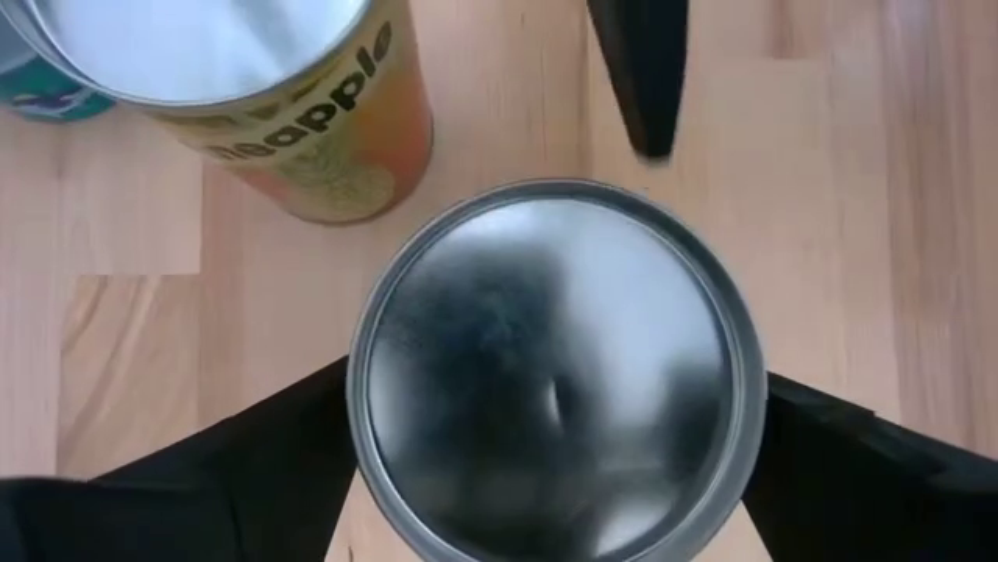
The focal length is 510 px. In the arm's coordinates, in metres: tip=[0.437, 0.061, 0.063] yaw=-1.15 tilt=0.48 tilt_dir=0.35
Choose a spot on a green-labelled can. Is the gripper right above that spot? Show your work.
Green-labelled can: pixel (555, 367)
Where the gripper would land: (544, 369)
Gap right in the image ≈ -0.001 m
Gap up in the image ≈ 0.002 m
Image right, in the arm's axes = (cos(yaw), sin(yaw)) = (cos(-1.15), sin(-1.15)) = (0.408, -0.913)
Image up, in the arm's axes = (-sin(yaw), cos(yaw)) = (0.913, 0.408)
Move = gap right × image right + gap up × image up = -0.001 × (0.408, -0.913) + 0.002 × (0.913, 0.408) = (0.001, 0.002) m
New position = tip + move = (0.437, 0.061) + (0.001, 0.002) = (0.438, 0.063) m
Length of the move = √(0.001² + 0.002²) = 0.002 m
Lined up (within 0.02 m)? 0.002 < 0.02, so yes
